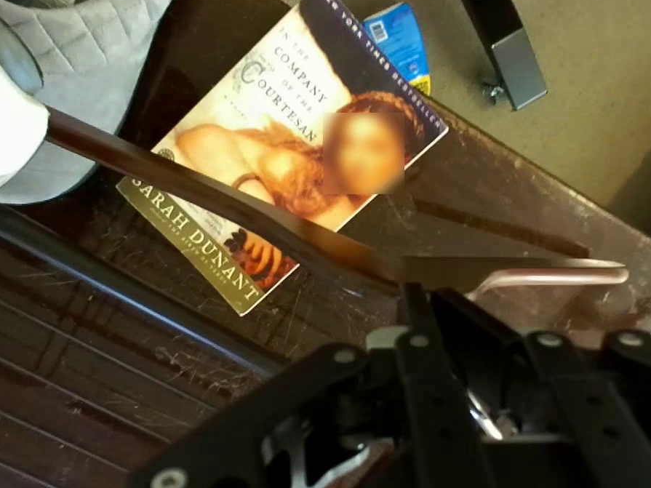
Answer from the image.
- Checking: how far is pixel (517,192) from pixel (92,406)?
(a) 165.2 cm
(b) 81.0 cm
(c) 19.5 cm
(d) 39.7 cm
- d
- Pixel (368,167) — depth?
(a) 57.7 cm
(b) 86.9 cm
(c) 38.4 cm
- c
- Give an estimate of the distance between pixel (477,92) and pixel (253,337).
(a) 158.4 cm
(b) 90.4 cm
- b
